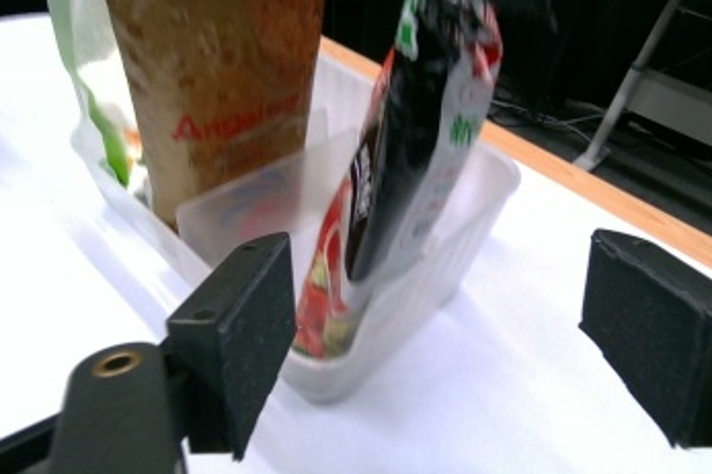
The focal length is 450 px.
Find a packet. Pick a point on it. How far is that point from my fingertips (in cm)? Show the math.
Where the fingertips would meet: pixel (436, 253), depth: about 11.2 cm
Packet: pixel (436, 79), depth: about 10.4 cm
Forward = object depth - fingertip depth = 10.4 - 11.2 = -0.8 cm
Right of the fingertips: about -0.1 cm
Down from the fingertips: about -4.1 cm
Distance = sqrt(forward^2 + right^2 + down^2) = sqrt((-0.8)^2 + (-0.1)^2 + (-4.1)^2) = 4.2 cm
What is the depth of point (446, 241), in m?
0.180
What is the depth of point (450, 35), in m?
0.099
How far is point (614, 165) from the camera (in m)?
1.705
